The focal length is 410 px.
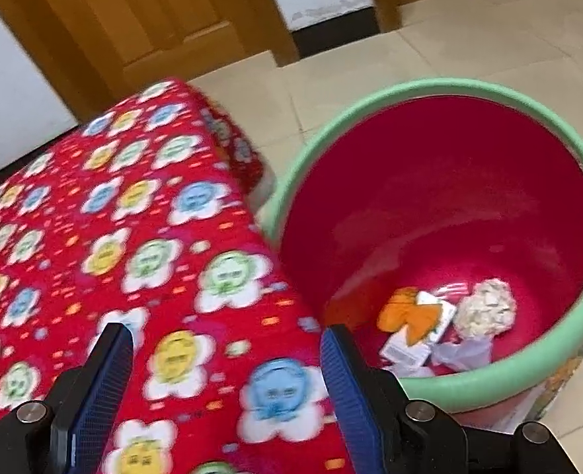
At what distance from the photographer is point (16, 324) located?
24.0cm

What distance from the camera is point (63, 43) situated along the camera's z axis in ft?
4.575

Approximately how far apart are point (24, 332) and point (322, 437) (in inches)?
8.45

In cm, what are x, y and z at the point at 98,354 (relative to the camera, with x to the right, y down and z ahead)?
(-4.8, 3.1, 9.2)

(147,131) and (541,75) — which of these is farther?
(541,75)

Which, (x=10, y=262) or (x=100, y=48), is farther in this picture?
(x=100, y=48)

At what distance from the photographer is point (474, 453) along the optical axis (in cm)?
7.1

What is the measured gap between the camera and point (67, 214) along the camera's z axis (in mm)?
308

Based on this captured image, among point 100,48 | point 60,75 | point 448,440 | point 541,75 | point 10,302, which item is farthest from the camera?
point 100,48

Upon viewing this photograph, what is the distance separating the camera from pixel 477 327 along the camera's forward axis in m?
0.383

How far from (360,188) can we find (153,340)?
0.720 ft

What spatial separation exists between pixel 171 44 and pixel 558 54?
154.4 cm

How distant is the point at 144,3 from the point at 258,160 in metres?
1.309

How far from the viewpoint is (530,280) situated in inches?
14.25

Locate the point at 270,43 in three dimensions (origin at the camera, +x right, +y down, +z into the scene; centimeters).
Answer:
(-6.2, -73.5, 143.6)

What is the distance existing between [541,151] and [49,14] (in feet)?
5.914

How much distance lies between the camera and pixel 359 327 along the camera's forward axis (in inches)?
16.63

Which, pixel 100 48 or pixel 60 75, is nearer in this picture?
pixel 60 75

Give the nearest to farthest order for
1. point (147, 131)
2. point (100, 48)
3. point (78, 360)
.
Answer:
point (78, 360), point (147, 131), point (100, 48)

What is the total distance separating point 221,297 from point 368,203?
0.650 feet

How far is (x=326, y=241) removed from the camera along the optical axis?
347mm

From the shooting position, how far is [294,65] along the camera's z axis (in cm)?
149.6

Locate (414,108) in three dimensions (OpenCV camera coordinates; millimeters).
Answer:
(102, -101, 307)
